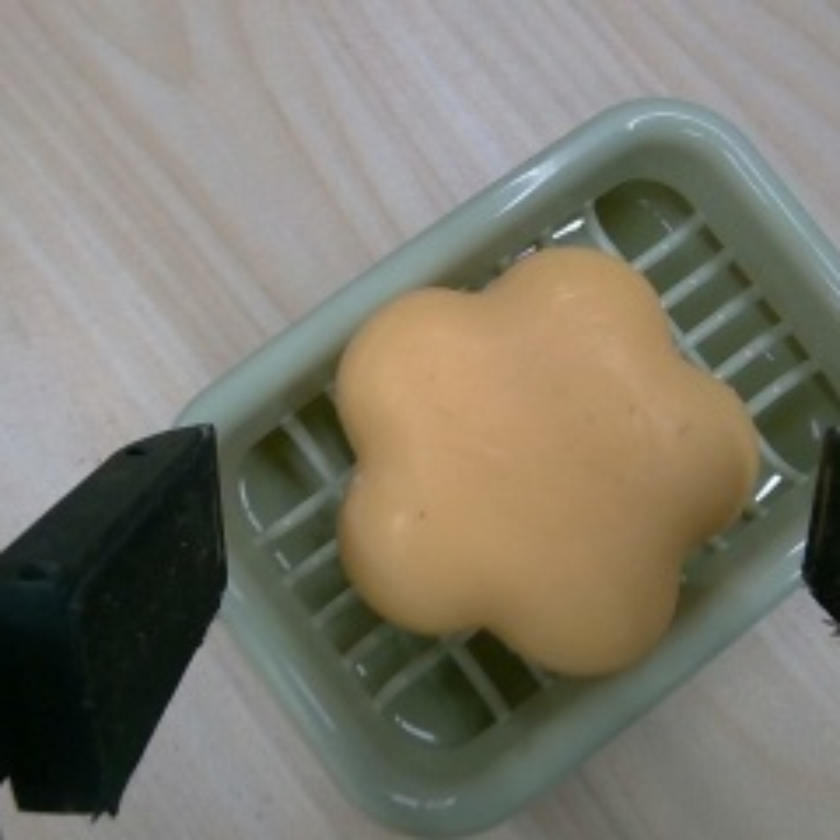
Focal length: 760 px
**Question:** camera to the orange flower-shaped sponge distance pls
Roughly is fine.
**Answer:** 11cm.

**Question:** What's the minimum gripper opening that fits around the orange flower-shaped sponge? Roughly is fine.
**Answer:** 6cm.

